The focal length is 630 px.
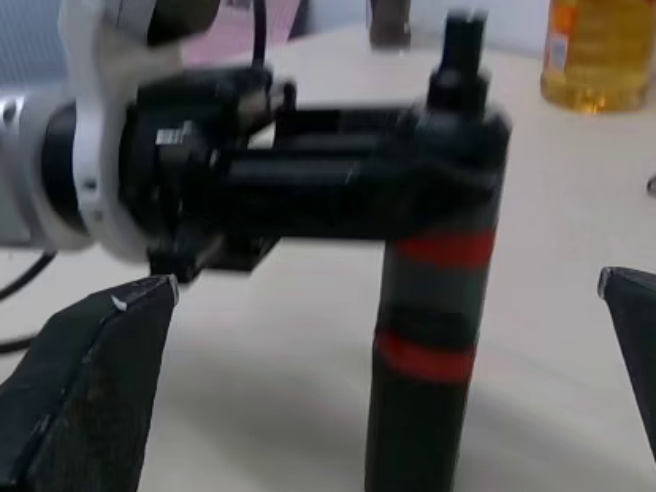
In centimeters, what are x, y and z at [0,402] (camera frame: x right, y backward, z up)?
(-3.4, -6.4, -1.6)

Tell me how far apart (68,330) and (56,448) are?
0.02 metres

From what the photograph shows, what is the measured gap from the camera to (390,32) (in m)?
0.78

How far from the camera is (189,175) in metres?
0.18

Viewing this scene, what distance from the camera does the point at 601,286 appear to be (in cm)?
10.5

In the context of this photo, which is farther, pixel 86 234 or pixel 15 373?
pixel 86 234

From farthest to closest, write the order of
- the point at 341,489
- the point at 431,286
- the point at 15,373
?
the point at 341,489, the point at 431,286, the point at 15,373

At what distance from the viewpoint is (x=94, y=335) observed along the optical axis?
73 millimetres

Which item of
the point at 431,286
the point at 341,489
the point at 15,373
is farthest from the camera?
the point at 341,489

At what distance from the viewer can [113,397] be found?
0.247 ft

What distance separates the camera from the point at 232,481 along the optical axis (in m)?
0.25

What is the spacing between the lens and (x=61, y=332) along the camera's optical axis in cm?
7.4

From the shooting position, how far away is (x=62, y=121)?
20.3cm

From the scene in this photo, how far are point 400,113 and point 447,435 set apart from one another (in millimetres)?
108

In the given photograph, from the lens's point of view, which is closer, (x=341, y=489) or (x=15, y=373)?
(x=15, y=373)

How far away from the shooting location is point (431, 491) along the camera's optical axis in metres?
0.22

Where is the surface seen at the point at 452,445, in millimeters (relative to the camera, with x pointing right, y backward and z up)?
(43, -216, -69)

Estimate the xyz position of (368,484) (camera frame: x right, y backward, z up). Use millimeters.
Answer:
(15, -233, -89)

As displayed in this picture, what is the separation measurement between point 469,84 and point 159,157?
9.0 cm

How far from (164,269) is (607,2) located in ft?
1.68

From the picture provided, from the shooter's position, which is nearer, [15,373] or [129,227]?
[15,373]

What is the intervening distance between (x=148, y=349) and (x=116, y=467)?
1.7cm

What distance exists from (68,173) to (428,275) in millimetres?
118
